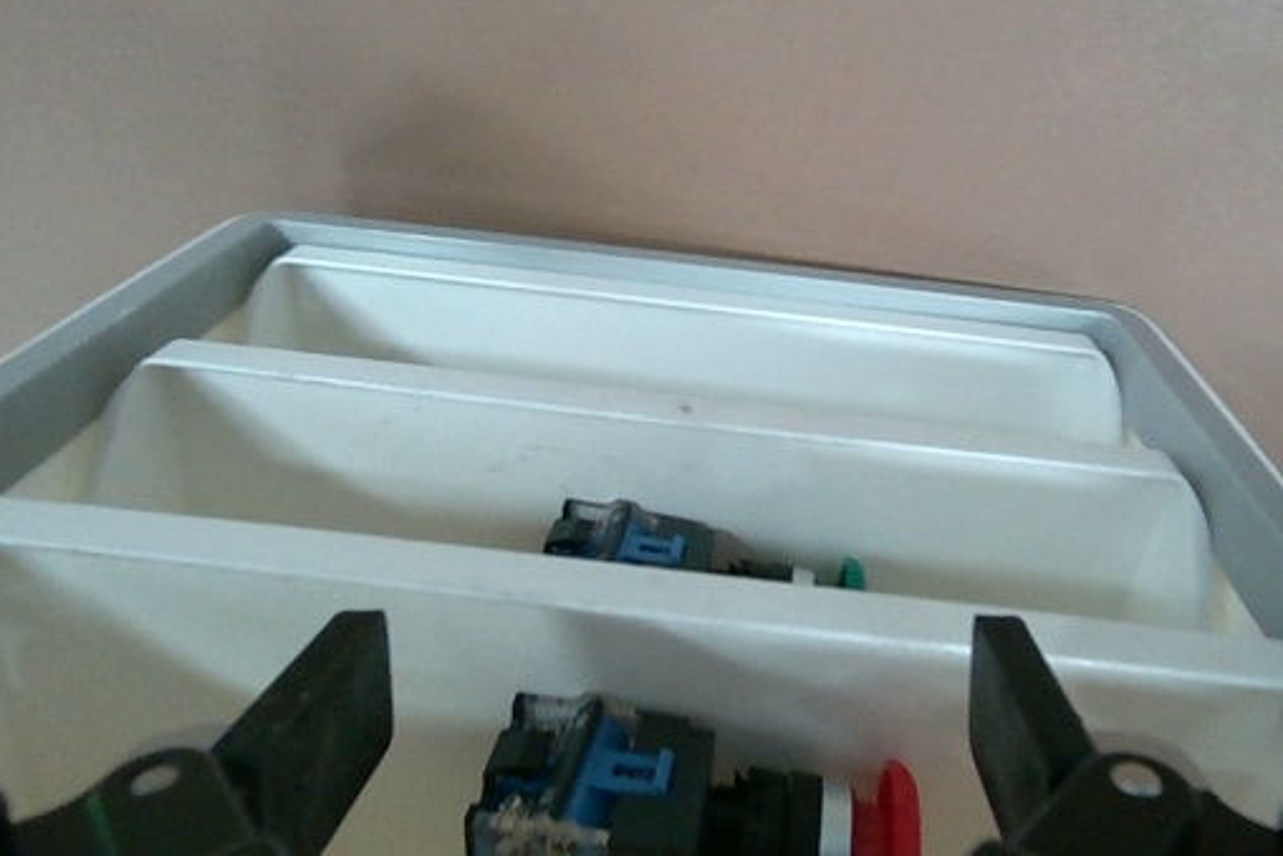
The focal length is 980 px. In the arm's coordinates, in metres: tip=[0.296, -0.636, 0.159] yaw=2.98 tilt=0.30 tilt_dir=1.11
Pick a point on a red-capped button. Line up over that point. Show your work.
Red-capped button: at (688, 824)
Going straight down, the gripper lands at: (691, 636)
Offset right in the image ≈ 0.000 m
Offset up in the image ≈ -0.026 m
Image right, in the arm's axes = (cos(yaw), sin(yaw)) = (cos(2.98), sin(2.98)) = (-0.987, 0.161)
Image up, in the arm's axes = (-sin(yaw), cos(yaw)) = (-0.161, -0.987)
Move = offset right * image right + offset up * image up = 0.000 * (-0.987, 0.161) + (-0.026) * (-0.161, -0.987) = (0.004, 0.026) m
Goal = tip + move = (0.296, -0.636) + (0.004, 0.026) = (0.300, -0.610) m
Distance to move = sqrt(0.004^2 + 0.026^2) = 0.026 m
Lined up before moving (within 0.02 m)? 0.026 >= 0.02, so no
